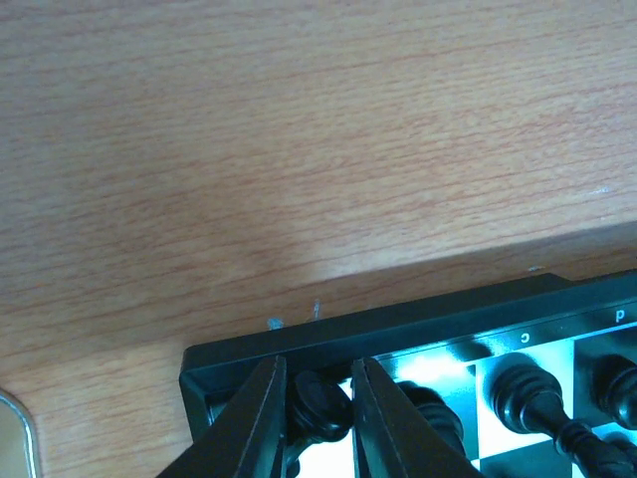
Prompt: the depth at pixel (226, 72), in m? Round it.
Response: 0.10m.

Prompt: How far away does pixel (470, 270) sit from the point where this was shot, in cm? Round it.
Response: 12cm.

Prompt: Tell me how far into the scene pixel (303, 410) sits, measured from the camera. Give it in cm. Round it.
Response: 9cm.

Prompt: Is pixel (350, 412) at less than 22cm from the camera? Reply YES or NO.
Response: YES.

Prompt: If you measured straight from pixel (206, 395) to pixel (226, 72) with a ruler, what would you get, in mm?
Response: 80mm.

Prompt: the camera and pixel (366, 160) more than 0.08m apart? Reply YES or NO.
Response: YES.

